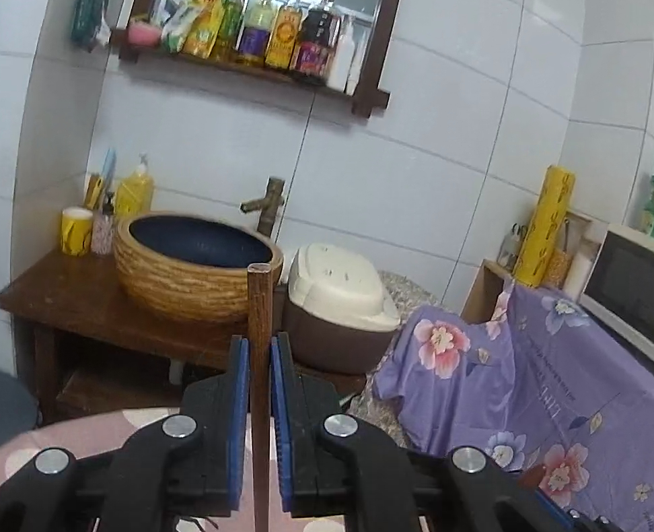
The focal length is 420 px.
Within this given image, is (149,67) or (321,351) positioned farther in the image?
(149,67)

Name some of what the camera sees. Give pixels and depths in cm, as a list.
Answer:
- polka-dot table [100,432]: 46.5 cm
- wooden chopstick [260,436]: 12.1 cm

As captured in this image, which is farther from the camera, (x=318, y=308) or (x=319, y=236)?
(x=319, y=236)

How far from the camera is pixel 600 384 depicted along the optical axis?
0.75m

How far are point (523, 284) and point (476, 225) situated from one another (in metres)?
0.26

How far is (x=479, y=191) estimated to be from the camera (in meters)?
1.25

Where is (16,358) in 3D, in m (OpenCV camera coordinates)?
(-0.723, 0.237, 0.760)

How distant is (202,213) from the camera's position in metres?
1.12

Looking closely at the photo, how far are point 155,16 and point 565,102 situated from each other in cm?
135.1

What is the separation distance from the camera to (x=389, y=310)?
830 millimetres

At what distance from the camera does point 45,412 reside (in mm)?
763

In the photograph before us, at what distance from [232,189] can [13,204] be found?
1.967ft

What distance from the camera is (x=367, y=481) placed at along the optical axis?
67mm

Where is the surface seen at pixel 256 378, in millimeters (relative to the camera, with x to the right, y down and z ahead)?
(-20, 33, 115)

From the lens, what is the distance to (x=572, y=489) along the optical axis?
26.20 inches

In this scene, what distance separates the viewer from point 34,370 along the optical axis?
84.2 centimetres

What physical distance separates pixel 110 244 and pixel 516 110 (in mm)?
1284

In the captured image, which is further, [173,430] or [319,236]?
[319,236]
